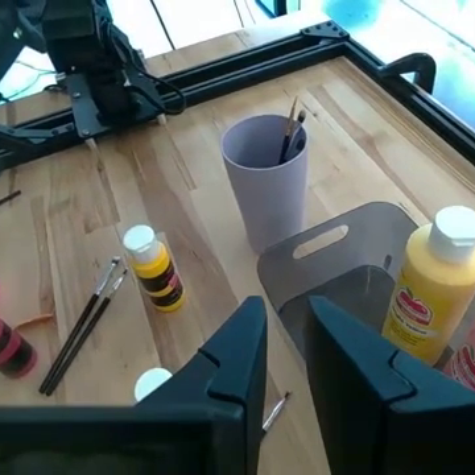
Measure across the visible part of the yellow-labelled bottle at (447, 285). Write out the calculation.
True span ≈ 4.6 cm
Edges: (405, 263), (471, 298)
Span in the image = √((471 - 405)² + (298 - 263)²) = 75 px
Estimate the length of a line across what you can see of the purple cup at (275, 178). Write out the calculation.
True span ≈ 6.5 cm
Edges: (234, 191), (306, 170)
Span in the image = √((306 - 234)² + (191 - 170)²) = 75 px
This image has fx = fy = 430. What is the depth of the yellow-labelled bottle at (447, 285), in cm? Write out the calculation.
Distance = focal length × true span / span in the image = 430 × 4.6 / 75 = 26.4 cm
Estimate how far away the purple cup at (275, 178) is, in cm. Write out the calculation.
Distance = focal length × true span / span in the image = 430 × 6.5 / 75 = 37.3 cm
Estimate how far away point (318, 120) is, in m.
0.58
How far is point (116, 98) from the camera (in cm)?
58.6
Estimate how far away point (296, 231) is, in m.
0.43
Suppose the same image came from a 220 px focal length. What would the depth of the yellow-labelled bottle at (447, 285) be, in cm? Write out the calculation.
Distance = focal length × true span / span in the image = 220 × 4.6 / 75 = 13.5 cm
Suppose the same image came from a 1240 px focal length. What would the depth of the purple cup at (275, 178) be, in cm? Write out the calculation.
Distance = focal length × true span / span in the image = 1240 × 6.5 / 75 = 107.5 cm
